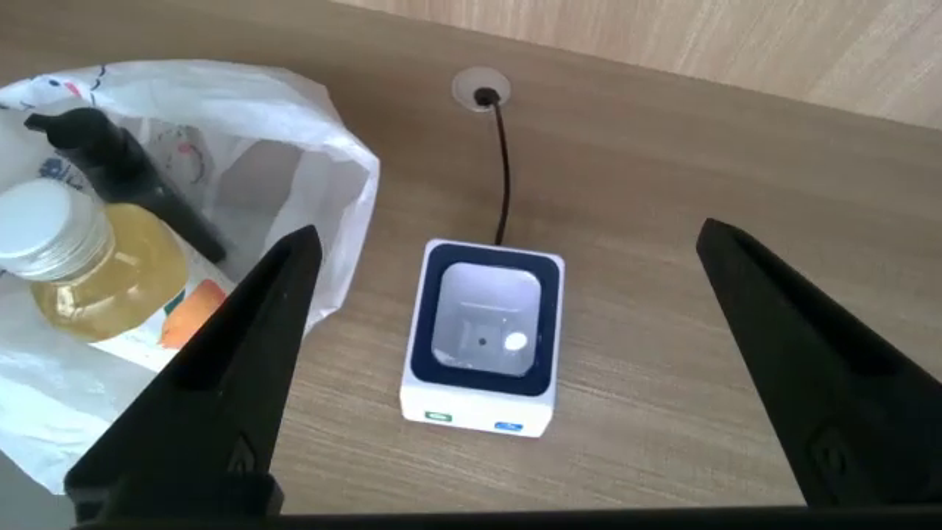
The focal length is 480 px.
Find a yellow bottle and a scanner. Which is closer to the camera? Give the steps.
Yellow bottle: pixel (83, 258), depth ≈ 19.2 cm
Scanner: pixel (487, 342), depth ≈ 29.1 cm
Comparison: 19.2 < 29.1
Closer: yellow bottle
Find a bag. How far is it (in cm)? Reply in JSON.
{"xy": [295, 162], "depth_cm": 40.3}
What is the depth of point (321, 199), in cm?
37.9
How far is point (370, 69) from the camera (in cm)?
48.5
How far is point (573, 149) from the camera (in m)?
0.45
